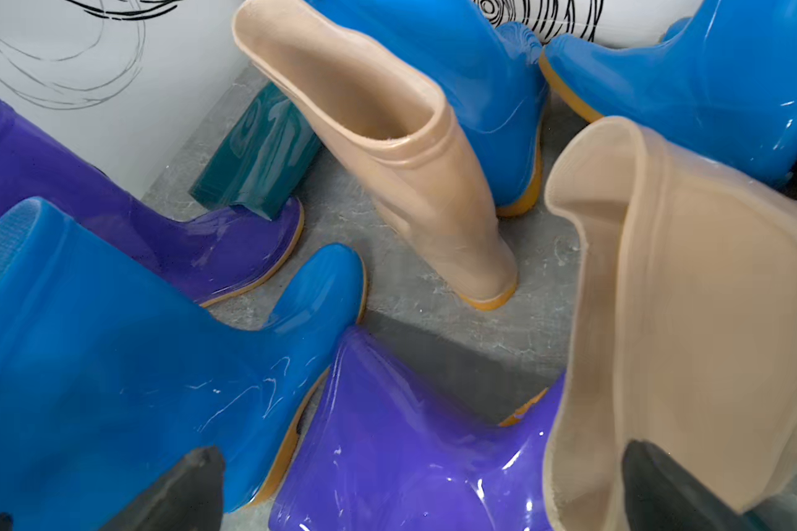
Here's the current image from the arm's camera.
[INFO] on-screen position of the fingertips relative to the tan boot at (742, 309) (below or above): Below.
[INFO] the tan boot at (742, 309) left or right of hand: Right.
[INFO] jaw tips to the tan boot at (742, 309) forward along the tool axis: 76 mm.
